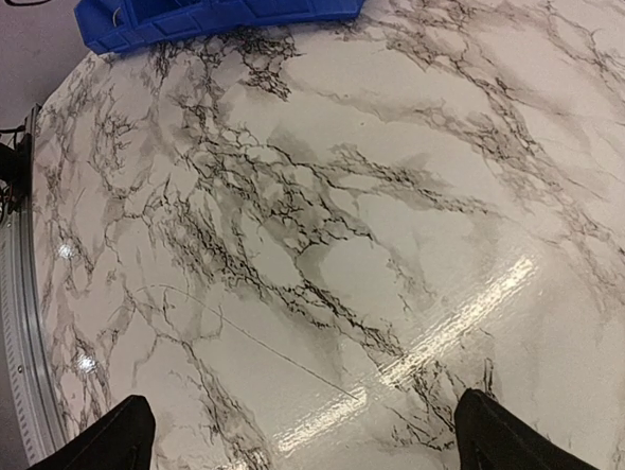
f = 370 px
Input: The surface at (381, 15) or the surface at (618, 211): which one is farther away from the camera?
Output: the surface at (381, 15)
Input: Which of these two is further from the camera: the surface at (391, 69), the surface at (479, 448)?
Output: the surface at (391, 69)
Input: What's the range from the camera to the surface at (20, 360)? Report lengths in m.
Output: approximately 0.353 m
